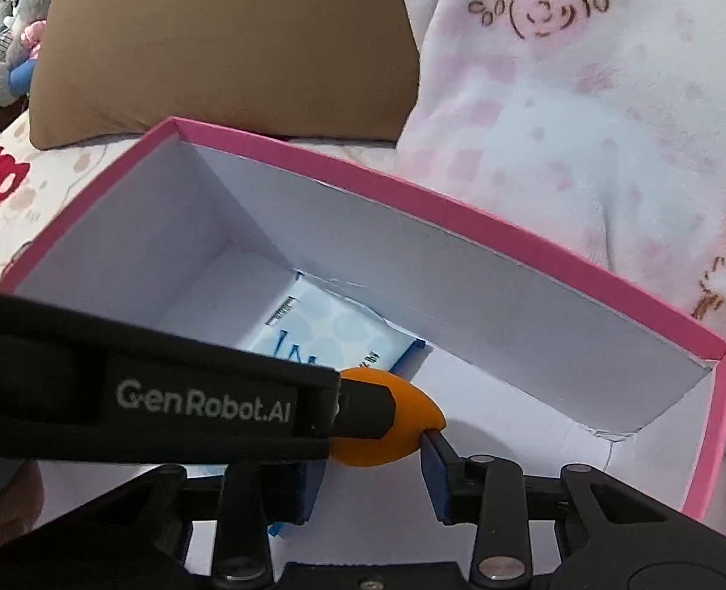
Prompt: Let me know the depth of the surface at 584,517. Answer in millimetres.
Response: 63 millimetres

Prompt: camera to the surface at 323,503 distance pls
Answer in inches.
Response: 7.7 inches

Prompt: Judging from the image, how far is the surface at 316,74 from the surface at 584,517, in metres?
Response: 0.301 metres

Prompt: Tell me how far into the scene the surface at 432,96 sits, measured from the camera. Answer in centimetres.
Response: 20.5 centimetres

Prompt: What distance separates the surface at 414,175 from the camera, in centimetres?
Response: 21.0 centimetres

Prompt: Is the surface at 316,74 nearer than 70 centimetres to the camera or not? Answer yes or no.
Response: yes

